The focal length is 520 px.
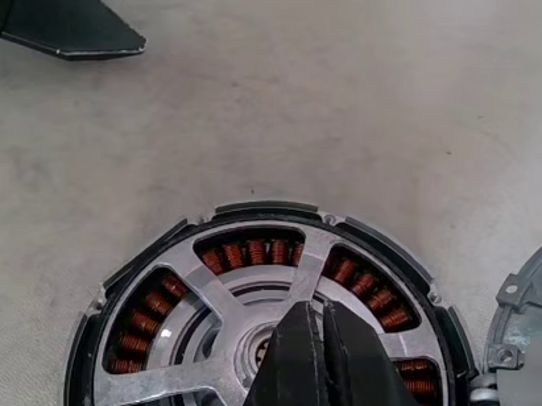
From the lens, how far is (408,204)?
181mm

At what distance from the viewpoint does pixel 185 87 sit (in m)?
0.209

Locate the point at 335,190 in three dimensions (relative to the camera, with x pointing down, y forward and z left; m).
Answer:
(-0.004, 0.183, -0.022)

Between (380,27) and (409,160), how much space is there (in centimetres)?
8.2

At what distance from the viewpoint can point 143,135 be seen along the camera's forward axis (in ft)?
0.628

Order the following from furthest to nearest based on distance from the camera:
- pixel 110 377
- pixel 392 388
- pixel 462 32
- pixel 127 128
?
pixel 462 32 > pixel 127 128 > pixel 110 377 > pixel 392 388

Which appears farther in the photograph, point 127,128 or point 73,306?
point 127,128

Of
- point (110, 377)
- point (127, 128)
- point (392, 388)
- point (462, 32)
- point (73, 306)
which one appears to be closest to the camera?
point (392, 388)

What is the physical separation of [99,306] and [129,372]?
1.5cm

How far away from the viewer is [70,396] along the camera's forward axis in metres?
0.101

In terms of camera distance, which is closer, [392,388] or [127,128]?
[392,388]

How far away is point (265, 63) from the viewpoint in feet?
0.728

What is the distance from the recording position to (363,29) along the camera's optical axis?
0.243 metres

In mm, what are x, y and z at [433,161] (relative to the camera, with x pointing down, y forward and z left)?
(-15, 195, -60)

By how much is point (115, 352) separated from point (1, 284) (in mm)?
66

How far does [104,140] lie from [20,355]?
0.270 ft

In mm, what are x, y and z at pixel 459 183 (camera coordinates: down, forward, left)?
(-7, 189, -68)

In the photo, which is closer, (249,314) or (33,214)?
(249,314)

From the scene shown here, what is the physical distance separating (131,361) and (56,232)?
0.073 meters

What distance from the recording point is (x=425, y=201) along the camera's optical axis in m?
0.183

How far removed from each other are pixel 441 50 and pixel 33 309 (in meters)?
0.196

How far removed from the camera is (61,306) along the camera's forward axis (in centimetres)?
14.8

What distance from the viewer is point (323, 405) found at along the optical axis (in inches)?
2.72
